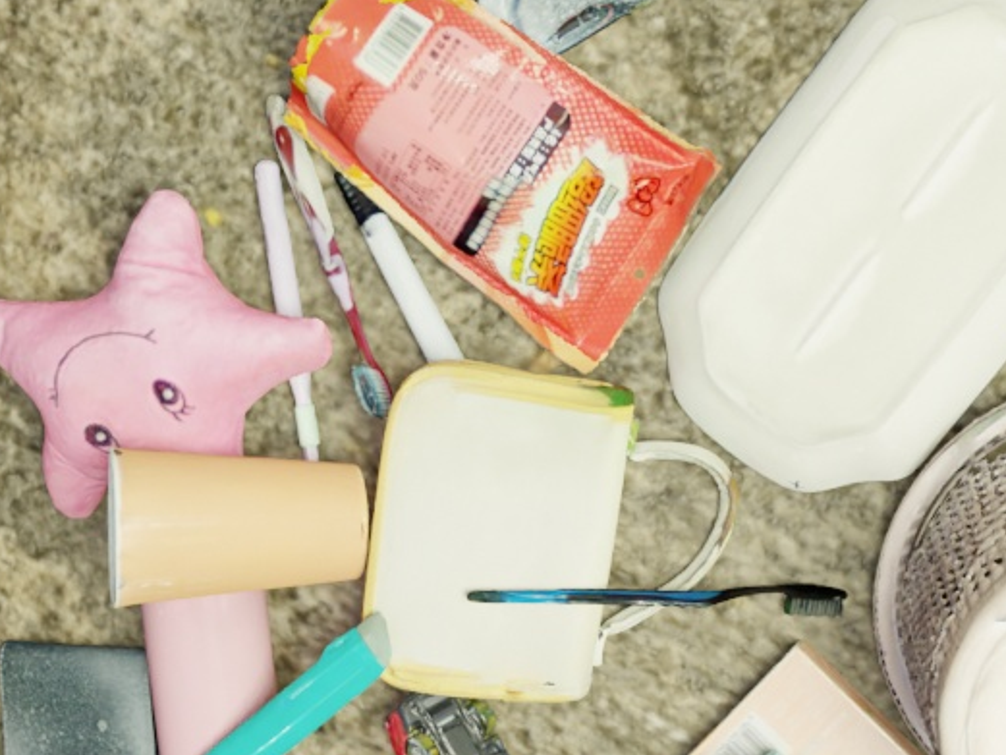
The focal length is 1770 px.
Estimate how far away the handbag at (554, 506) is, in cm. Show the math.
Edge pixels: (369, 529), (730, 529)
Real span parallel to the image plane ≈ 18.1 cm
Span in the image = 730 − 369 = 361 px
Depth = focal length × real span / span in the image = 1770 × 18.1 / 361 = 88.7 cm
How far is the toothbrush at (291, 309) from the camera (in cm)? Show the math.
Edge pixels: (264, 159), (312, 461)
Real span parallel to the image plane ≈ 16.0 cm
Span in the image = √((312 − 264)² + (461 − 159)²) = 306 px
Depth = focal length × real span / span in the image = 1770 × 16.0 / 306 = 92.5 cm
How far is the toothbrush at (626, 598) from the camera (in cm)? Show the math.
Edge pixels: (467, 598), (847, 598)
Real span parallel to the image plane ≈ 18.6 cm
Span in the image = 847 − 467 = 380 px
Depth = focal length × real span / span in the image = 1770 × 18.6 / 380 = 86.6 cm
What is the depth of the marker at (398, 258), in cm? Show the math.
Edge pixels: (344, 176), (442, 362)
Real span parallel to the image plane ≈ 10.8 cm
Span in the image = √((442 − 344)² + (362 − 176)²) = 210 px
Depth = focal length × real span / span in the image = 1770 × 10.8 / 210 = 91.0 cm
